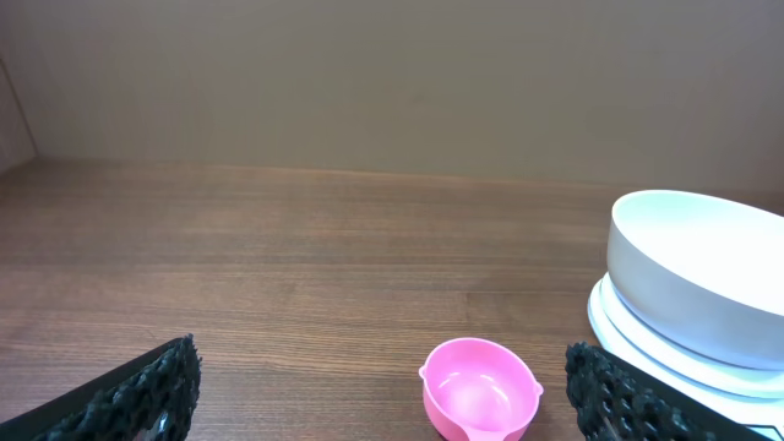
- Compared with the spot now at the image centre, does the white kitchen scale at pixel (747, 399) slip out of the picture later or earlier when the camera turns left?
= earlier
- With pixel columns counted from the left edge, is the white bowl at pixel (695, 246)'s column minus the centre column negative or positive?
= positive
